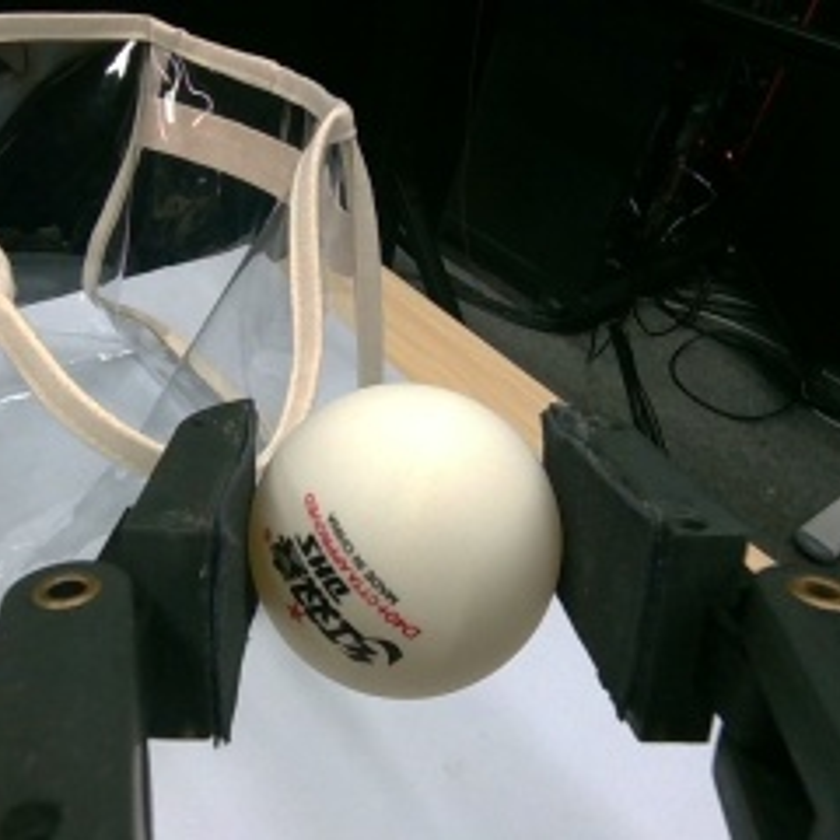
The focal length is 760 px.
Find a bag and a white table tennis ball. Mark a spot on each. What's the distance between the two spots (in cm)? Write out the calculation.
Bag: at (120, 225), depth ≈ 41.2 cm
White table tennis ball: at (404, 533), depth ≈ 8.3 cm
Difference in the image plane ≈ 17.1 cm
Depth difference = 41.2 - 8.3 = 32.9 cm
Total distance = sqrt(difference in the image plane^2 + depth difference^2) = sqrt(17.1^2 + 32.9^2) = 37.1 cm
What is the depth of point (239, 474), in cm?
8.9
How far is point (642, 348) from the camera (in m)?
1.637
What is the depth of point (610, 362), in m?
1.594
